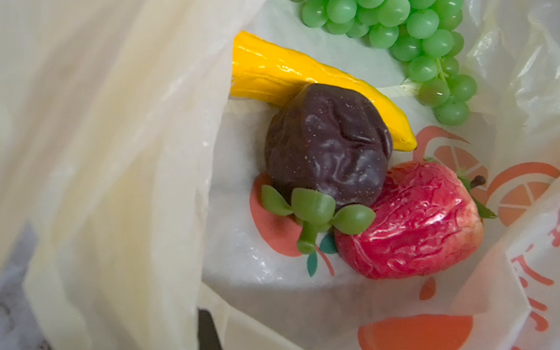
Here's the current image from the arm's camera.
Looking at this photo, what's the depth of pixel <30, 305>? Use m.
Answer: 0.111
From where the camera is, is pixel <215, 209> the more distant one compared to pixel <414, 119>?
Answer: No.
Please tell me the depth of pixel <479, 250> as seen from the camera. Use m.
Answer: 0.195
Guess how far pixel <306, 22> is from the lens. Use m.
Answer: 0.226
